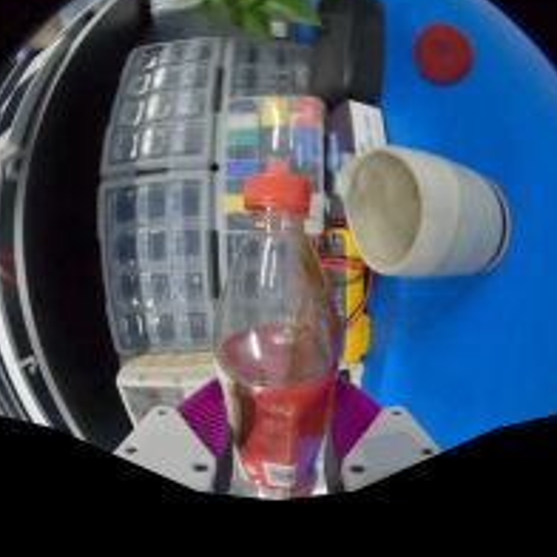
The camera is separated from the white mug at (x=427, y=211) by four inches.
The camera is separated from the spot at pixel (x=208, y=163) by twelve inches.
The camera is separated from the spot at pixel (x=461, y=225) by four inches.
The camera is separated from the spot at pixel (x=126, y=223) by twelve inches.
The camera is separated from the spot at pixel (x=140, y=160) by eleven inches.
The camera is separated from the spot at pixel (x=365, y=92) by eight inches.
